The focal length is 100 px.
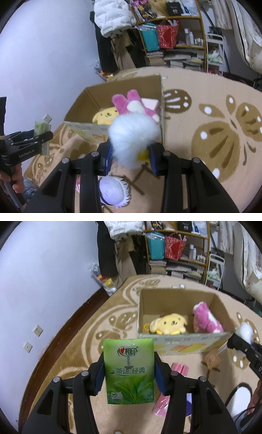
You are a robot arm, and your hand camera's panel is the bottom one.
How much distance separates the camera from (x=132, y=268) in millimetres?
1020

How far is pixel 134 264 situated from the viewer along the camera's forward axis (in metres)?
0.995

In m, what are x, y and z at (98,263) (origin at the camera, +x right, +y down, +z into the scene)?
(-0.356, -0.739, 0.961)

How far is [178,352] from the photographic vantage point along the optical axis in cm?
23.2

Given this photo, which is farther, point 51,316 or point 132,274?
point 132,274

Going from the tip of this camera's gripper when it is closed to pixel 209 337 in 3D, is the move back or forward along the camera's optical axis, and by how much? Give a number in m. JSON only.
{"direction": "forward", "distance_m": 0.028}

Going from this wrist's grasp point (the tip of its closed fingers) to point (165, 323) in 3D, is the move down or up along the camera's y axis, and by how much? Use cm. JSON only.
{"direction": "up", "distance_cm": 4.6}

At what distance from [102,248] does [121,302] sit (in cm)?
80.9

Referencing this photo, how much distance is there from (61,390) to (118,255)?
3.800 feet

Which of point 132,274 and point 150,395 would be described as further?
point 132,274

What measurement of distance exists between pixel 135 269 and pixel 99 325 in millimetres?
971

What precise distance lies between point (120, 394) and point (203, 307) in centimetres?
26.1

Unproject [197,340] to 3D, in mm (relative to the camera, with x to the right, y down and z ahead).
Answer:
(139, 27, 173)

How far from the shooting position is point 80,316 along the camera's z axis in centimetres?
111.6

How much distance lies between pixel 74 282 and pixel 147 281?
809mm

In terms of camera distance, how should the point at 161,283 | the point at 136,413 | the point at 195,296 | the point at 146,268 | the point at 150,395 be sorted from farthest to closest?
the point at 146,268 > the point at 161,283 > the point at 195,296 > the point at 136,413 > the point at 150,395

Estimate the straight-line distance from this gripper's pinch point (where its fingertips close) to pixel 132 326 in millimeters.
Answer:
203

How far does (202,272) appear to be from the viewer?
81.3cm

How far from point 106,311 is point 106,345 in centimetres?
33.3

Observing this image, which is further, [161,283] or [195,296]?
[161,283]

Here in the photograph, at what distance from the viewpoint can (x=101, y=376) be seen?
84 mm

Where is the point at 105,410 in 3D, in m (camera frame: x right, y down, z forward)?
(-0.059, 0.200, 0.182)

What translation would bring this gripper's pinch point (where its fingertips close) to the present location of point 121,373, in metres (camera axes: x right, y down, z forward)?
(-0.008, 0.011, -0.038)

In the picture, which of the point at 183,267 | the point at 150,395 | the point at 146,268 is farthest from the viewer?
the point at 146,268

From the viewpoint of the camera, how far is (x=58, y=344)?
92.3cm

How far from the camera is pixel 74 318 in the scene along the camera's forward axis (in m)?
1.038

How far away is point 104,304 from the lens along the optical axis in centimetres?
45.2
